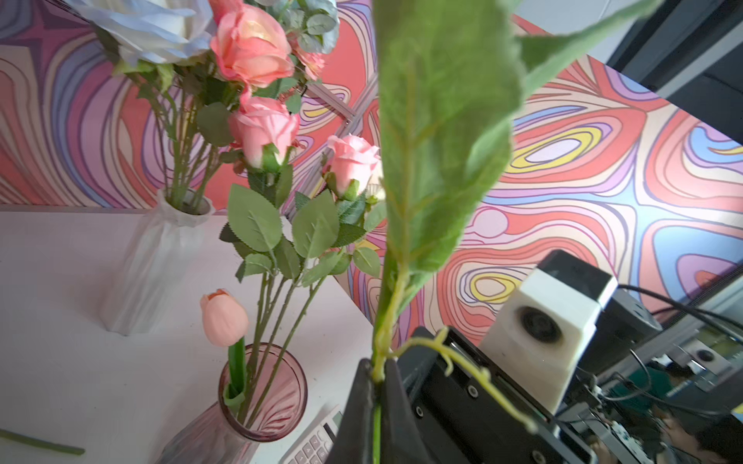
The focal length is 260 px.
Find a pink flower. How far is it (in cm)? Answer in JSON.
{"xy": [223, 313], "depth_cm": 22.0}
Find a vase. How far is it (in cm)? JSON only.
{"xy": [168, 236], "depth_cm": 35.7}
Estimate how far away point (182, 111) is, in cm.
28.8
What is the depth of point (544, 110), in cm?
70.5
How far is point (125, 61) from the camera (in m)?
0.191
